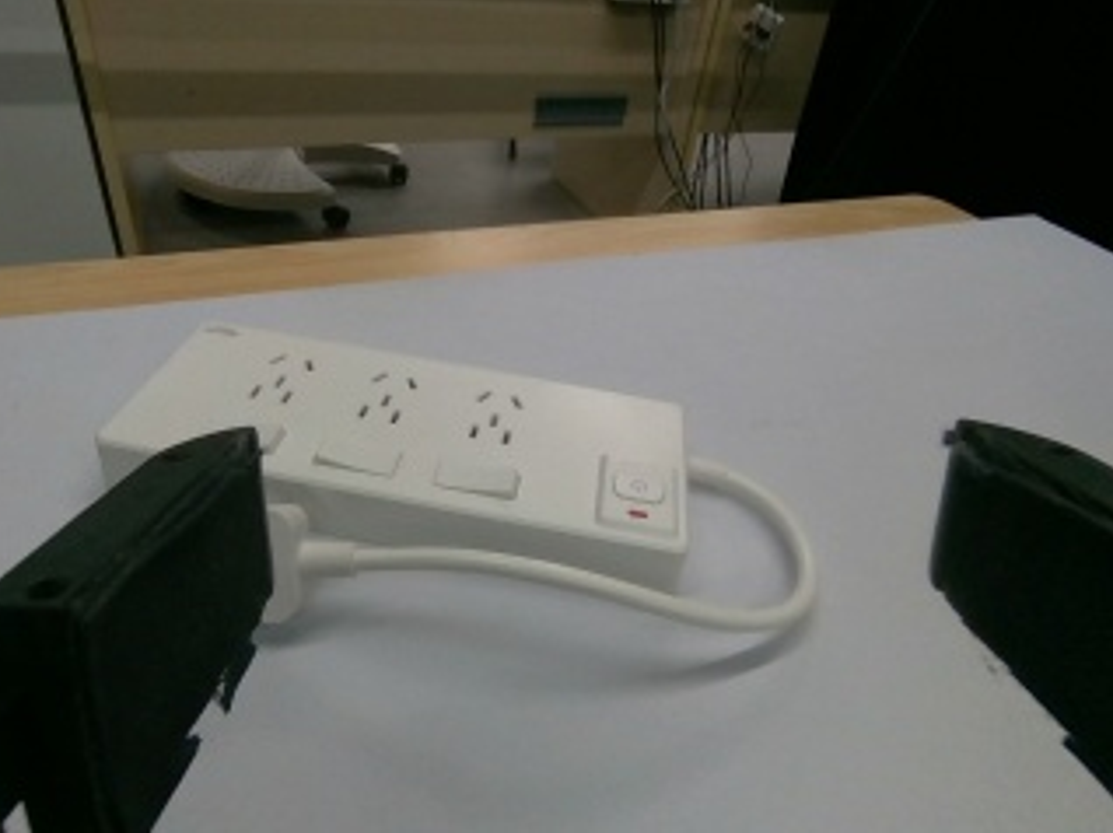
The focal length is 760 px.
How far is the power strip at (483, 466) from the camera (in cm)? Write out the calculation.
Physical size: about 21.2 cm
Endpoints: (126, 403), (684, 502)
Size in the image = sqrt((684 - 126)^2 + (502 - 403)^2) = 567 px
Depth = focal length * physical size / size in the image = 760 * 21.2 / 567 = 28.4 cm
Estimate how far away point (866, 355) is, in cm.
42.7
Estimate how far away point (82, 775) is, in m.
0.061
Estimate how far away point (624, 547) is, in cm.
26.1
